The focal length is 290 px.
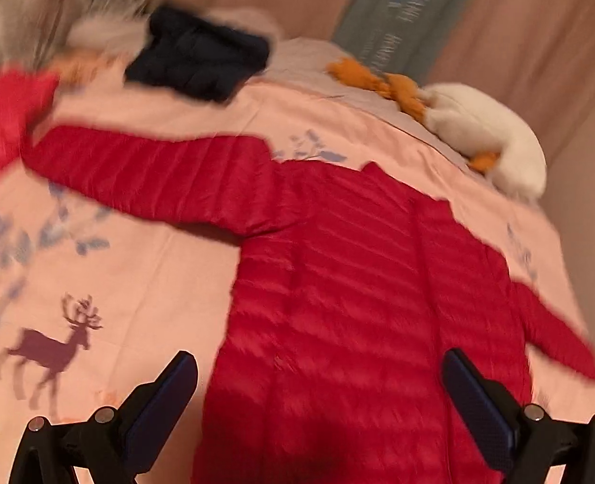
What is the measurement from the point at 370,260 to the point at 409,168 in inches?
14.63

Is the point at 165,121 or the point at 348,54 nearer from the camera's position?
the point at 165,121

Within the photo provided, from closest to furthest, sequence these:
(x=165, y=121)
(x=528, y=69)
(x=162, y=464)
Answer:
(x=162, y=464)
(x=165, y=121)
(x=528, y=69)

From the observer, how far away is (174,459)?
0.135 metres

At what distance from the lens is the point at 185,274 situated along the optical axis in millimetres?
241

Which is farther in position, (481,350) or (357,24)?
(357,24)

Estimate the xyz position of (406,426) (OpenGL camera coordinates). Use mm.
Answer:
(83, -142, -182)

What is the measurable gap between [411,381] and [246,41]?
66.4 centimetres

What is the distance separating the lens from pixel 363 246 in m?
0.312

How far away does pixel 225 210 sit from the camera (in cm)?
27.9

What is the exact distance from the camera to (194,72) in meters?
0.487

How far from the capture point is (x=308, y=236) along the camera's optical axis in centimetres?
29.6

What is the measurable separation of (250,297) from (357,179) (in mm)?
249

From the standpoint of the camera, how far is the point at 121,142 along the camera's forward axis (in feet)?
1.080

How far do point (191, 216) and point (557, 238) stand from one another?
0.945 metres

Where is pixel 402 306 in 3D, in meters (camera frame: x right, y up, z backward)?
(0.103, -0.063, -0.270)

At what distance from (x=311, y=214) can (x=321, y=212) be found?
0.014 m

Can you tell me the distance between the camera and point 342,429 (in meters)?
0.173

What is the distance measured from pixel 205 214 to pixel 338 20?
1.215m

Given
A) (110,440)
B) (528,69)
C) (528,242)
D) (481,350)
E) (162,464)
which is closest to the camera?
(110,440)

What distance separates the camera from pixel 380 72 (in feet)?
3.767

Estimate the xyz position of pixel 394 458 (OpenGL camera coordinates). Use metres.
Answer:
(0.068, -0.155, -0.161)

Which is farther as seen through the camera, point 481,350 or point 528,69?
point 528,69
